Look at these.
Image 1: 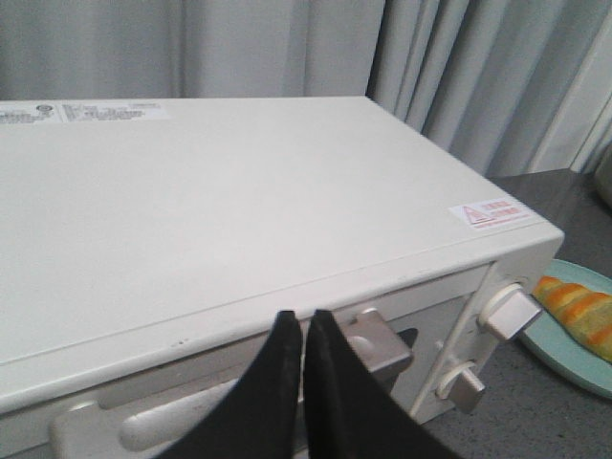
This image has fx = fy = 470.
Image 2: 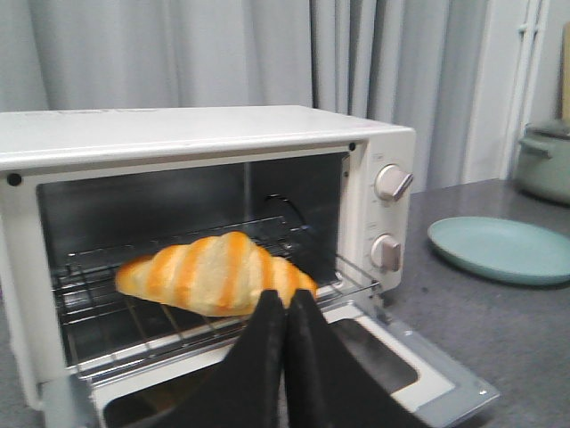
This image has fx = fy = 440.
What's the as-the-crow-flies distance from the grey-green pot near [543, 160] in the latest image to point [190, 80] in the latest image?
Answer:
The distance is about 66.2 centimeters.
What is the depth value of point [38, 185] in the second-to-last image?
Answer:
Maybe 20.8 centimeters.
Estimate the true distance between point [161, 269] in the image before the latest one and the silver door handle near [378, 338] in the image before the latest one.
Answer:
Straight line: 9.1 centimeters.
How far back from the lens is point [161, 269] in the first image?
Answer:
That's 17.9 centimeters.
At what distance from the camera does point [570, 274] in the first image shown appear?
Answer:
Close to 55.3 centimeters.
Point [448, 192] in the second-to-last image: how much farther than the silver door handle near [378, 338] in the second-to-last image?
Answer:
Just about 7.4 centimeters.
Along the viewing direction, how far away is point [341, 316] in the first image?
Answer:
Roughly 19.7 centimeters from the viewpoint.
